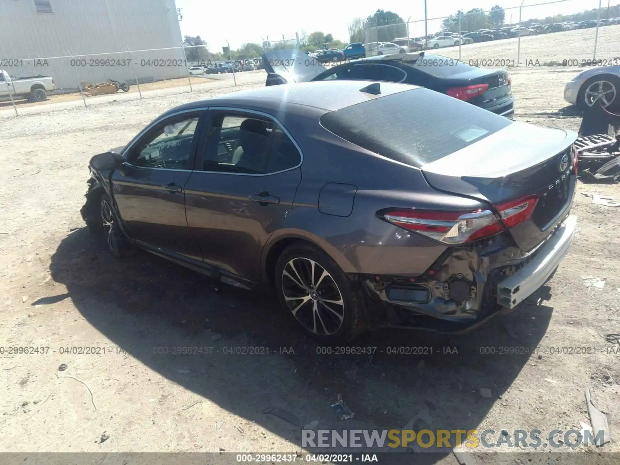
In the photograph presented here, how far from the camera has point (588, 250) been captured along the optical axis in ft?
14.5

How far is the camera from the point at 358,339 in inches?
137

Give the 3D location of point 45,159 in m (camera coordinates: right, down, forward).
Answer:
(-5.70, -1.57, 10.28)

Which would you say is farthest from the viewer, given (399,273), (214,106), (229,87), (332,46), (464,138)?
(332,46)

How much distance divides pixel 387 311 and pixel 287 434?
3.08 feet

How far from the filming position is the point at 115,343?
3795 millimetres

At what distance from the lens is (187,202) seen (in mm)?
3939

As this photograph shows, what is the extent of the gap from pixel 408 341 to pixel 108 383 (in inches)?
84.2

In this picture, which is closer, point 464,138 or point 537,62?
point 464,138

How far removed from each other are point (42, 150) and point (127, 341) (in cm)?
938

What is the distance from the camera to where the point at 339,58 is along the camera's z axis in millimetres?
41312

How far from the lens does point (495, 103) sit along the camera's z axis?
7.51m

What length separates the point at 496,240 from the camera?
270 centimetres

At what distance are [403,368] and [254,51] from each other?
7166 cm

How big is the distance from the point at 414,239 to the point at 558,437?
1297mm

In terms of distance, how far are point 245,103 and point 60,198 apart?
5.12 meters

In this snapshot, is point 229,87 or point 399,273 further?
point 229,87

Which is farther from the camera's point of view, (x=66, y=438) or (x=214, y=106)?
(x=214, y=106)

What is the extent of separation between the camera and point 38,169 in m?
9.54

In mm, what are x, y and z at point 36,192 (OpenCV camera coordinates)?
(-4540, -662, 7926)

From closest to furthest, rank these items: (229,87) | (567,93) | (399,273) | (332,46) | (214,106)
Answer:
(399,273) → (214,106) → (567,93) → (229,87) → (332,46)

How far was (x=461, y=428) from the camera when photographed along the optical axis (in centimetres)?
267

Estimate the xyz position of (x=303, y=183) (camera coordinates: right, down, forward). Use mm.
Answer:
(-46, -321, 3154)
